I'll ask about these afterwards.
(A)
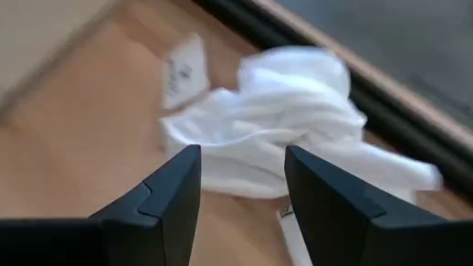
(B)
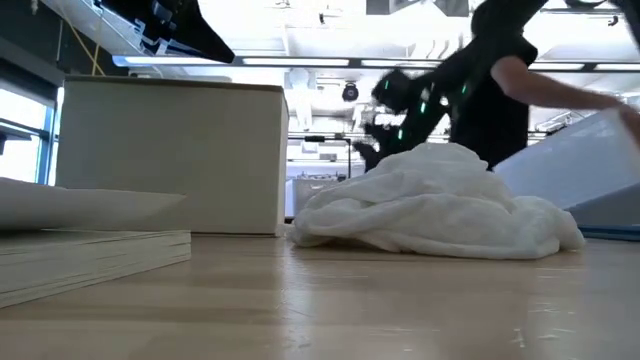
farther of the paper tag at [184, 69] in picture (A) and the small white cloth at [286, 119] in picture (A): The paper tag
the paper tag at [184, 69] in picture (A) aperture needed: 3.2 centimeters
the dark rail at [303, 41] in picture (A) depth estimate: 21.0 centimeters
